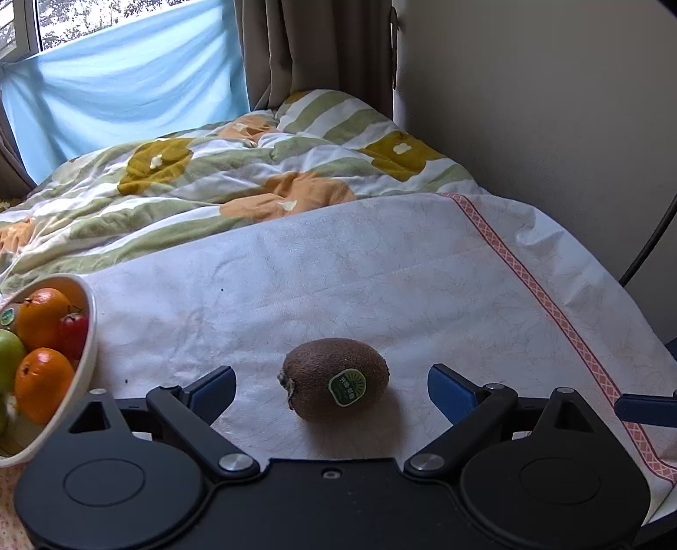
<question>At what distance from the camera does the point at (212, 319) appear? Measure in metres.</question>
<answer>0.242 metres</answer>
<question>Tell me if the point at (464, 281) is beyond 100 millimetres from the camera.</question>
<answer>yes</answer>
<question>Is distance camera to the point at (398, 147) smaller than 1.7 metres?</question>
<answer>yes</answer>
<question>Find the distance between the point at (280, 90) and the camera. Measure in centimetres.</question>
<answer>107.1 centimetres</answer>
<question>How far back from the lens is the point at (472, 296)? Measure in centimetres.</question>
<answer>26.0 centimetres</answer>
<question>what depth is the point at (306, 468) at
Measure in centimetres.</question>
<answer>5.9 centimetres</answer>
